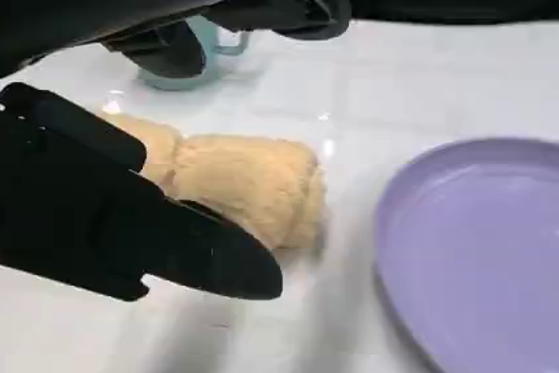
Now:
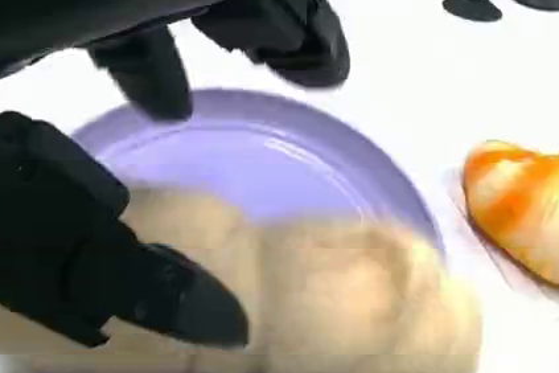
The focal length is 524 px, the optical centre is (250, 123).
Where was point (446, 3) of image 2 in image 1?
out of view
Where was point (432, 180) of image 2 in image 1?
out of view
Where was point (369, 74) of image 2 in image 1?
out of view
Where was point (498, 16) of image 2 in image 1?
out of view
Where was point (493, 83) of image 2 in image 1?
out of view
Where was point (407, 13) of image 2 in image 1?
out of view
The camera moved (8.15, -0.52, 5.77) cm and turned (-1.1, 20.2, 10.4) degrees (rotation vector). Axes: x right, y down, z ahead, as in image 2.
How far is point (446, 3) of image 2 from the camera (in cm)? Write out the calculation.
In image 1: out of view, so can't triangulate
Depth ≈ 53.4 cm
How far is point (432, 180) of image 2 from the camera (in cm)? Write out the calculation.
In image 1: out of view, so can't triangulate
Depth ≈ 31.8 cm
